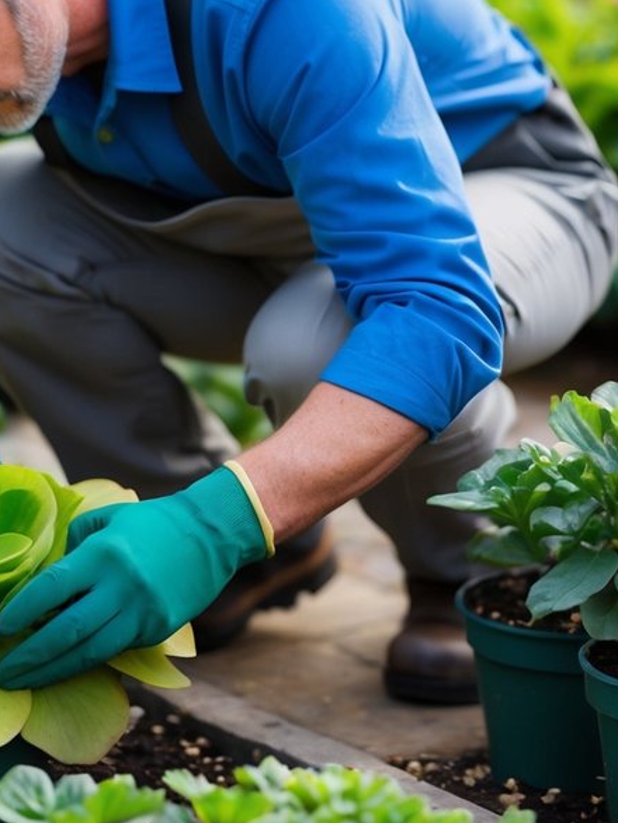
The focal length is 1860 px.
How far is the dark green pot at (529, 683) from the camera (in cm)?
211.5
